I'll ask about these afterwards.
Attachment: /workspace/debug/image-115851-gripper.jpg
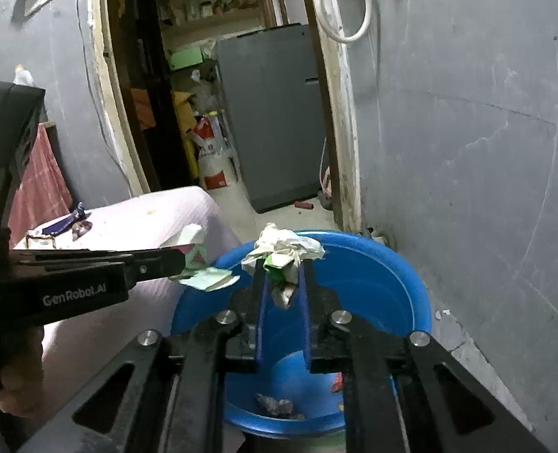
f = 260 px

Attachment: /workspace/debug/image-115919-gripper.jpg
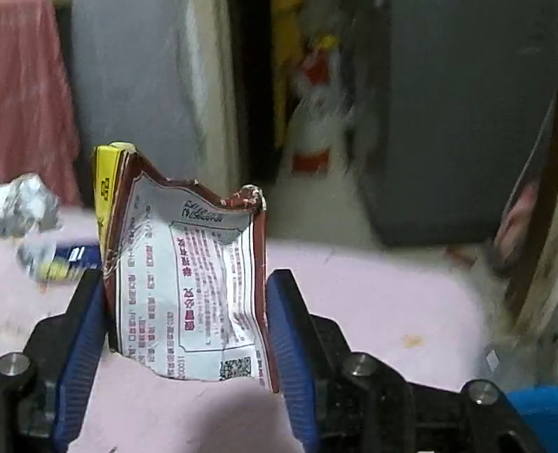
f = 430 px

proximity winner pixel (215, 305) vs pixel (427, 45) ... pixel (215, 305)
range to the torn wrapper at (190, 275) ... 5.1 inches
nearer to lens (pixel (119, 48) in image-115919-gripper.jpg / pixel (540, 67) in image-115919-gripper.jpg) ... pixel (119, 48) in image-115919-gripper.jpg
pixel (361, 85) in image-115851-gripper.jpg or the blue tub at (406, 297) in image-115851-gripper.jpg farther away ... pixel (361, 85) in image-115851-gripper.jpg
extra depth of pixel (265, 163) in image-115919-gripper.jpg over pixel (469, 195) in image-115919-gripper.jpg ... 18.5 inches
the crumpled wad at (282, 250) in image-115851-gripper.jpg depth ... 5.4 inches
